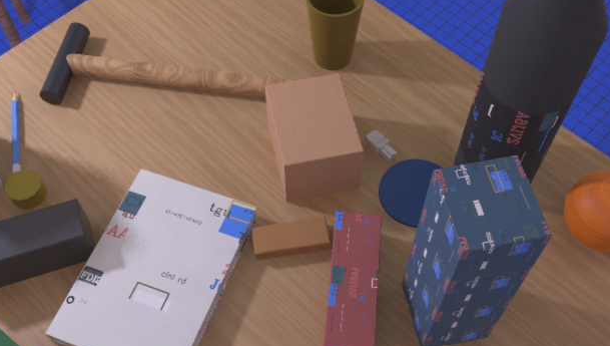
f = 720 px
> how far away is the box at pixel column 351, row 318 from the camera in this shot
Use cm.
67
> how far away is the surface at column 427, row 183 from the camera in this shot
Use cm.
79
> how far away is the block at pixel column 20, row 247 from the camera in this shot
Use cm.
70
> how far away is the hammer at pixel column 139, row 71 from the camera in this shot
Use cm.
86
